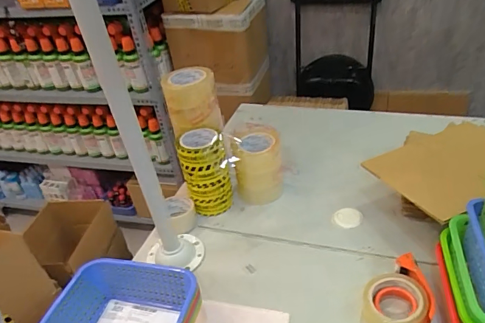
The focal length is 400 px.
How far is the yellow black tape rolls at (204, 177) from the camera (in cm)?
95.9
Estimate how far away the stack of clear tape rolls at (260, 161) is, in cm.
99.0
